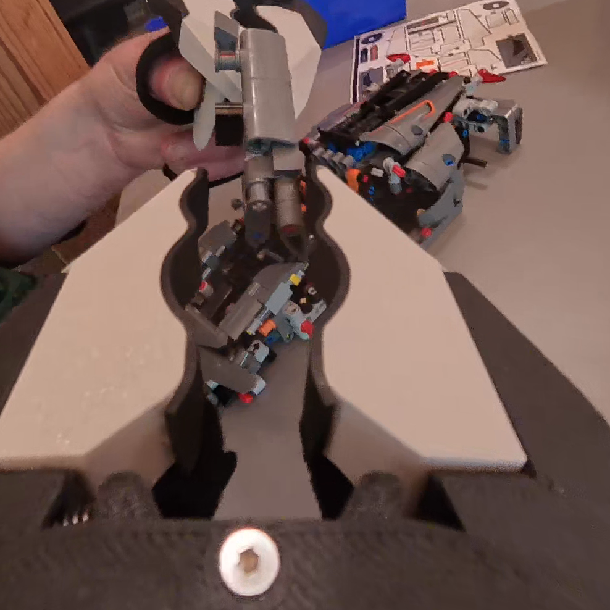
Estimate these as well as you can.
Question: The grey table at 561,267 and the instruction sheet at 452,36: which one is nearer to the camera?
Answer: Of the grey table at 561,267 and the instruction sheet at 452,36, the lower depth value goes to the grey table.

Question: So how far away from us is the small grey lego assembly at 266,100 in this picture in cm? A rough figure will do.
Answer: The depth of the small grey lego assembly at 266,100 is 14 centimetres.

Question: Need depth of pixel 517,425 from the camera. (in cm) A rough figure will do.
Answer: The camera sees pixel 517,425 at a depth of 7 centimetres.

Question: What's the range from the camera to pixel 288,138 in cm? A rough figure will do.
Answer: Measured from the camera, pixel 288,138 is 13 centimetres away.

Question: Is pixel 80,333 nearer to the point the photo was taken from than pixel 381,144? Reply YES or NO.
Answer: YES

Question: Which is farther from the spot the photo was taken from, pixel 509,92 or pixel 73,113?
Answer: Out of pixel 509,92 and pixel 73,113, the one further from the camera is pixel 509,92.

